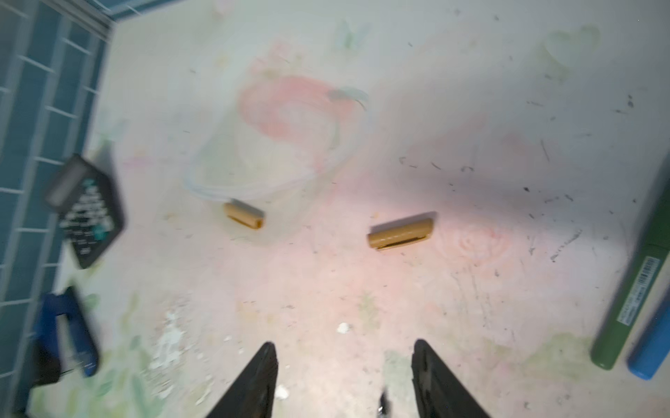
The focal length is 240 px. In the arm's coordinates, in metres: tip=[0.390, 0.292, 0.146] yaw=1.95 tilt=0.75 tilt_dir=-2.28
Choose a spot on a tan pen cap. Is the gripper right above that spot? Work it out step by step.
Tan pen cap: pixel (400, 235)
Spot straight below the gripper: (395, 304)
Gap right in the picture ~ 0.009 m
Gap up in the picture ~ 0.056 m
Picture right, in the arm's axes = (cos(yaw), sin(yaw)) = (cos(1.95), sin(1.95)) = (-0.370, 0.929)
Picture up, in the arm's axes = (-sin(yaw), cos(yaw)) = (-0.929, -0.370)
Move = gap right * picture right + gap up * picture up = 0.009 * (-0.370, 0.929) + 0.056 * (-0.929, -0.370) = (-0.055, -0.012) m
Goal = tip + move = (0.390, 0.292) + (-0.055, -0.012) = (0.335, 0.280) m
Length of the move = sqrt((-0.055)**2 + (-0.012)**2) = 0.056 m
Lined up (within 0.02 m)? 0.056 >= 0.02, so no
